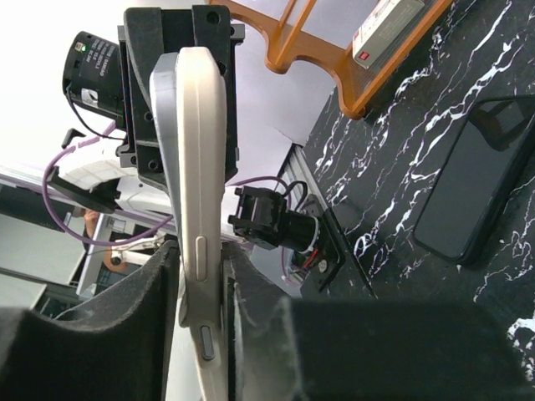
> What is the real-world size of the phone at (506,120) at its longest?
Roughly 15.0 centimeters
